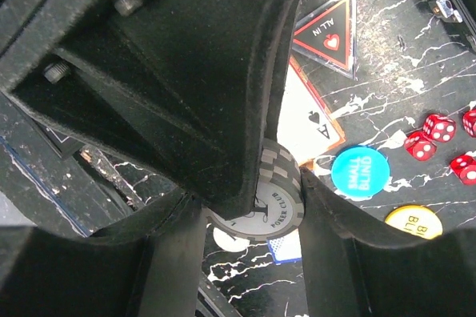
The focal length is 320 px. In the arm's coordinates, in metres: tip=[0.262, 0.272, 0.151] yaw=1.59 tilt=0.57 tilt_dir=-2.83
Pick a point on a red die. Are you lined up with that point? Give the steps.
Red die: pixel (465, 166)
Spot straight below the gripper: (253, 173)
Offset right in the image ≈ 0.149 m
Offset up in the image ≈ -0.038 m, ignoring height (the point only appears above the landing spot because of the viewpoint)
Image right, in the arm's axes = (cos(yaw), sin(yaw)) = (cos(1.59), sin(1.59)) = (-0.019, 1.000)
Image up, in the arm's axes = (-sin(yaw), cos(yaw)) = (-1.000, -0.019)
Move = offset right · image right + offset up · image up = 0.149 · (-0.019, 1.000) + (-0.038) · (-1.000, -0.019) = (0.035, 0.150) m
Goal = tip + move = (0.262, 0.272) + (0.035, 0.150) = (0.297, 0.422) m
Length of the move = √(0.035² + 0.150²) = 0.154 m
Lined up (within 0.02 m)? 0.154 ≥ 0.02, so no
